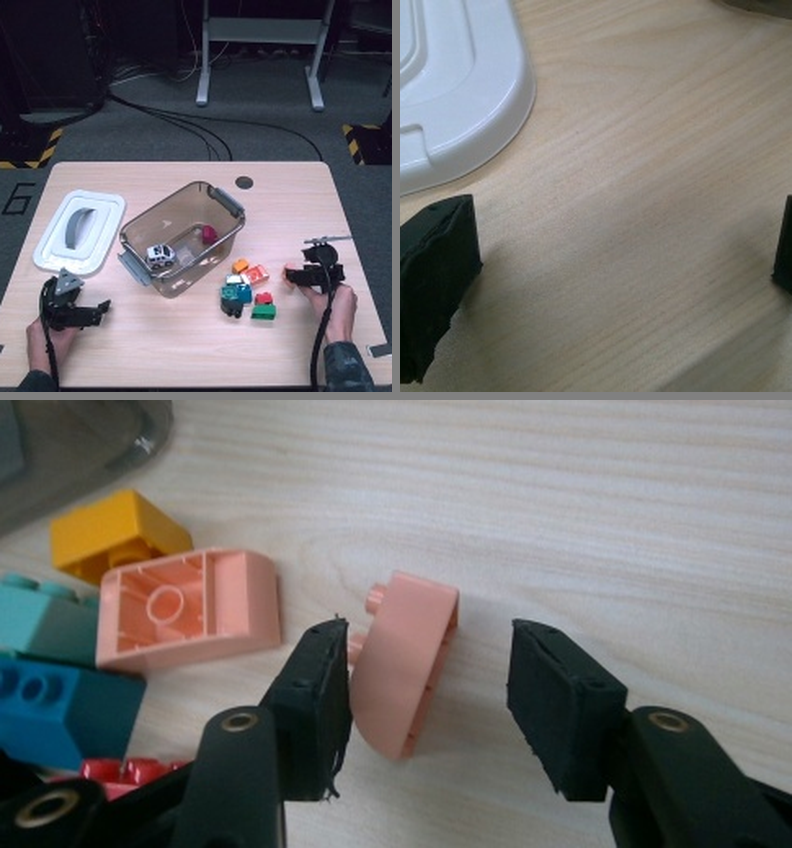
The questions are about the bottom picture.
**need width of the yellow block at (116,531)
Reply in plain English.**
0.9 inches or so.

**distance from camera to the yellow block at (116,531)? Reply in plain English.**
Roughly 5.2 inches.

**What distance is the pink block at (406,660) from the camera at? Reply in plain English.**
3.9 inches from the camera.

